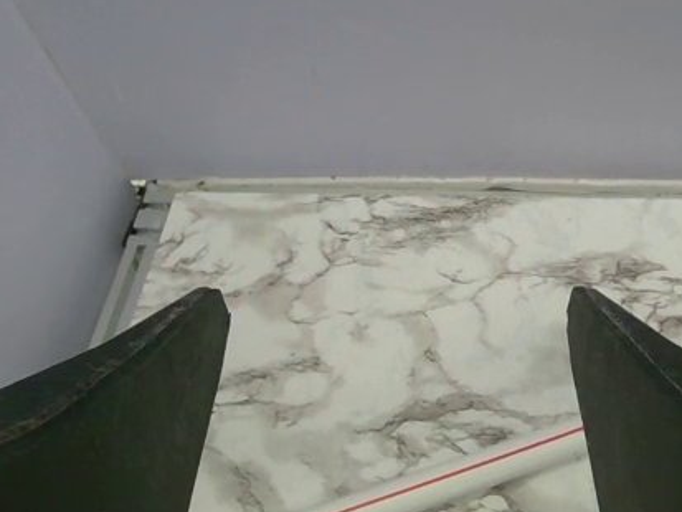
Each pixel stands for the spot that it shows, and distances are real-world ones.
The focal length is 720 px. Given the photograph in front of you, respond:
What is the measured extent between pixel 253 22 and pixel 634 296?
1.187 ft

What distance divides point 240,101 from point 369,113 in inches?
4.28

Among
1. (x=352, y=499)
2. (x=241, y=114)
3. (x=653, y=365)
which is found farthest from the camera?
(x=241, y=114)

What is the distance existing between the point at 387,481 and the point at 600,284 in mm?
226

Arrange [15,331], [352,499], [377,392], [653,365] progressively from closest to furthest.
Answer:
1. [653,365]
2. [352,499]
3. [377,392]
4. [15,331]

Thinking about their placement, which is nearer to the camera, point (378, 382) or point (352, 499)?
point (352, 499)

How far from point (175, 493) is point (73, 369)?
1.28 inches

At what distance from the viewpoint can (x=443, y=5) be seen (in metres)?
0.486

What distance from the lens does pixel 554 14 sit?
0.475 m

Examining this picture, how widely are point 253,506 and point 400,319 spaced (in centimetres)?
17.3

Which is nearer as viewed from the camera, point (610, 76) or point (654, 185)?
point (610, 76)

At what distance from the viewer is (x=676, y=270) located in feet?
1.805

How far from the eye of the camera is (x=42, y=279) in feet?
1.991

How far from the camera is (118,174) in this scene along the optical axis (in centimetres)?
70.6

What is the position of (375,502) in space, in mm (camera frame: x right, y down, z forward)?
(24, 162, 481)

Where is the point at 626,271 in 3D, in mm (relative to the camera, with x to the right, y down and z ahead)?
(232, 13, 557)

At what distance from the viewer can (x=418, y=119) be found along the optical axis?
0.590 m

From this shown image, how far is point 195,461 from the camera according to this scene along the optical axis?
5.35 inches

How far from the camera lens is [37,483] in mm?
82

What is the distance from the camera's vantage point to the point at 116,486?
102 millimetres

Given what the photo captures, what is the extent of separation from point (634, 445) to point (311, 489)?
43.8 centimetres

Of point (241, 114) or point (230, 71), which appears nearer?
point (230, 71)

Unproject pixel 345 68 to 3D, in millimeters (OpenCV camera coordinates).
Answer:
(5, -147, 555)
